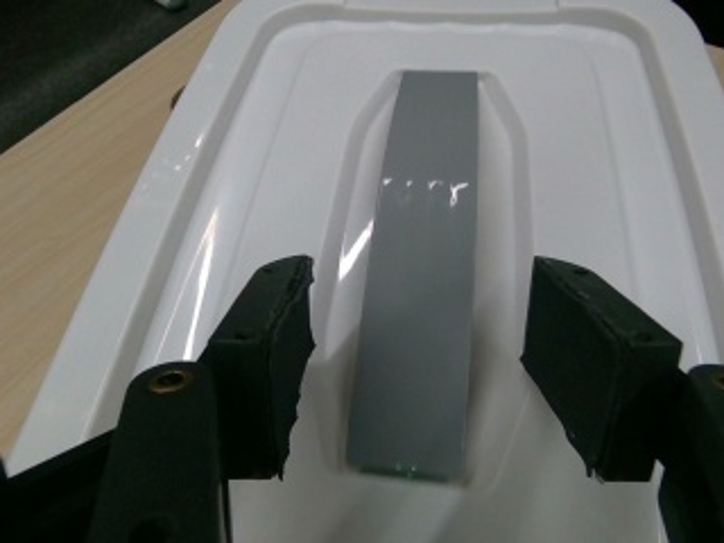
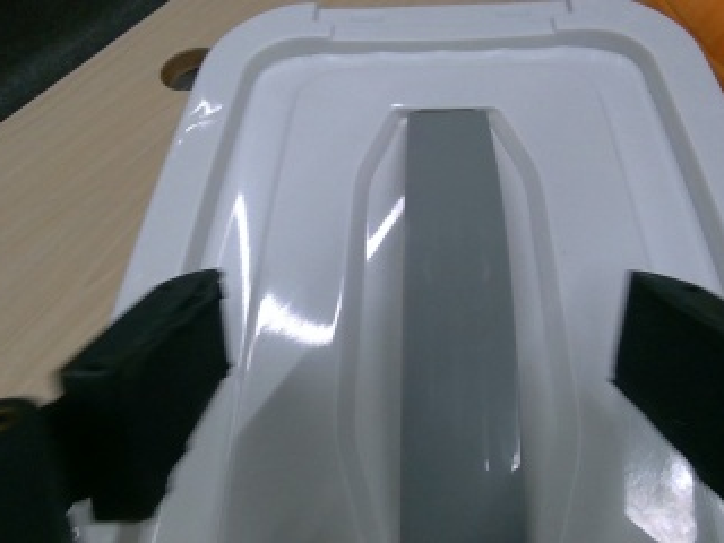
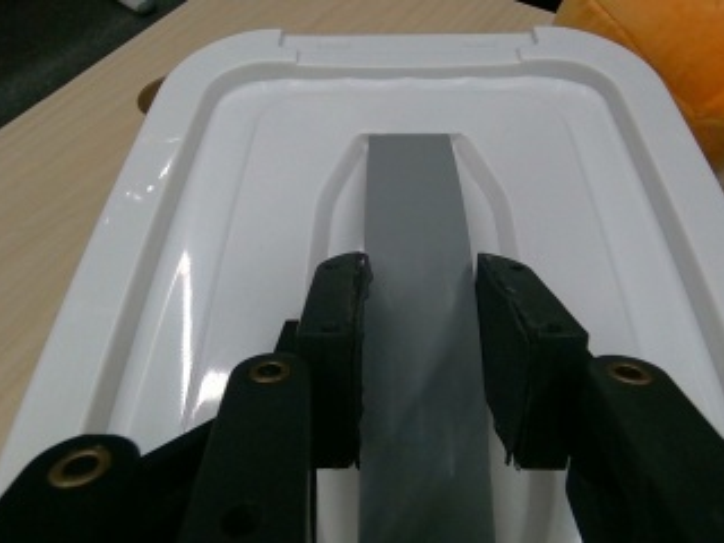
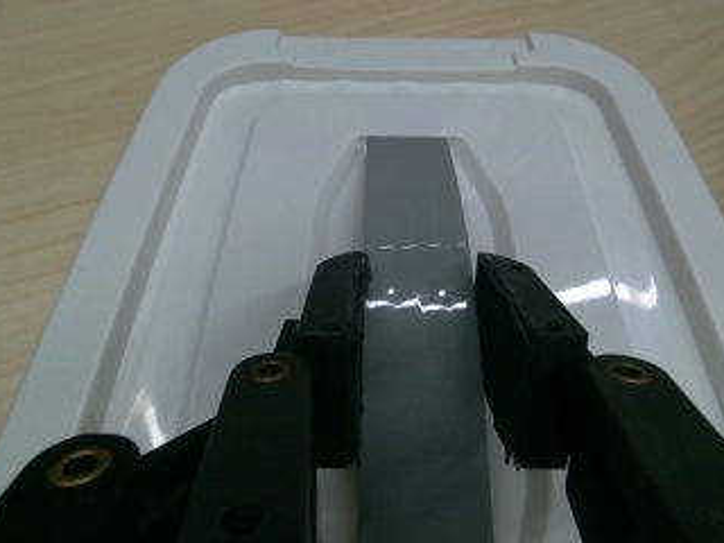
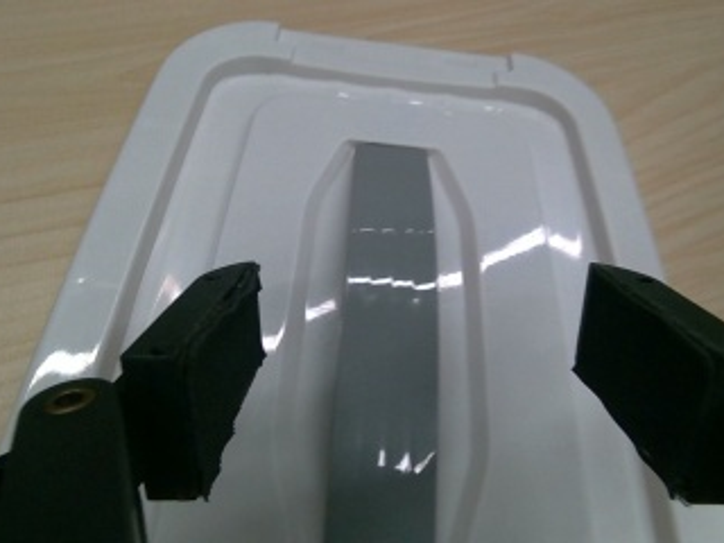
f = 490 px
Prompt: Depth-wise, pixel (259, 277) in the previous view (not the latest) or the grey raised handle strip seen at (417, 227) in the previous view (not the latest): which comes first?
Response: the grey raised handle strip seen at (417, 227) in the previous view (not the latest)

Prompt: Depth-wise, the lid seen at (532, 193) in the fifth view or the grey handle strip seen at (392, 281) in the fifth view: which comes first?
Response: the grey handle strip

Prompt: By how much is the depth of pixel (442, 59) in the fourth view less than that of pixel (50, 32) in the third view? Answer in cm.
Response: 140.6 centimetres

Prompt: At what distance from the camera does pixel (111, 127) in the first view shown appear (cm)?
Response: about 36.5 centimetres

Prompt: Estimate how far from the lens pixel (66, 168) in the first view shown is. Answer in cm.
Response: about 34.6 centimetres

